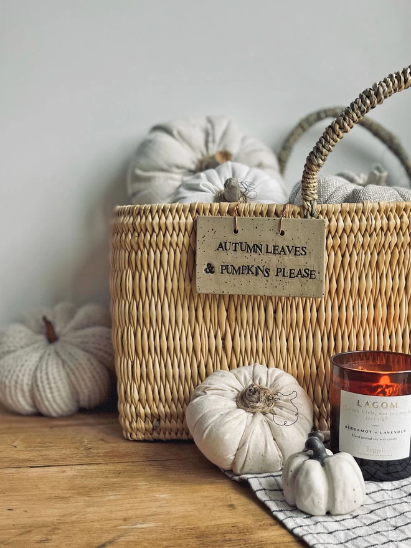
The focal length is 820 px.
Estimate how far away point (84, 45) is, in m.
0.848
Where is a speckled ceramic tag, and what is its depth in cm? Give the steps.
Location: (260, 256)
Edge pixels: (197, 253), (324, 259)
Span in the image = √((324 − 197)² + (259 − 253)²) = 127 px
True span ≈ 10.0 cm
Distance = focal length × true span ÷ span in the image = 820 × 10.0 ÷ 127 = 64.6 cm
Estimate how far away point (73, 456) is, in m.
0.653
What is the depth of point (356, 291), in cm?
66.0
